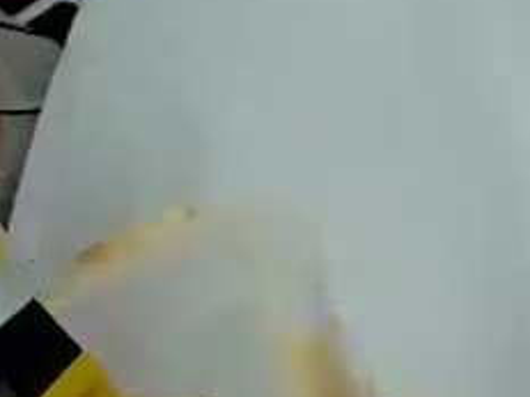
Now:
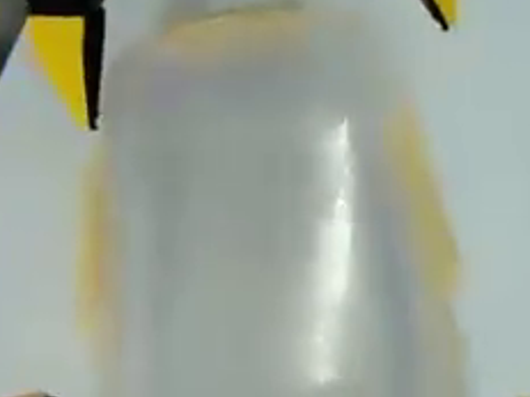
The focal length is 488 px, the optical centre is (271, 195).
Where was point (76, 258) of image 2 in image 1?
out of view
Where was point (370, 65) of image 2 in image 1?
[330, 222]
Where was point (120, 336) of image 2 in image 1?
out of view
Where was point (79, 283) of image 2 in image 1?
out of view
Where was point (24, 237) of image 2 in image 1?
out of view
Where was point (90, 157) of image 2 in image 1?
hidden
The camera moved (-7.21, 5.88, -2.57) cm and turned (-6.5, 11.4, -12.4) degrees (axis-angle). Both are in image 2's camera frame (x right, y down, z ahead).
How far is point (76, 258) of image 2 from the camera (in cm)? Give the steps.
Same point in image 1: out of view, so can't triangulate
Depth by eye ≈ 22.4 cm
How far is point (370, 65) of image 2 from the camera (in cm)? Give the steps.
Same point in image 1: (330, 222)
Lens distortion: too large to triangulate
Depth by eye ≈ 25.6 cm
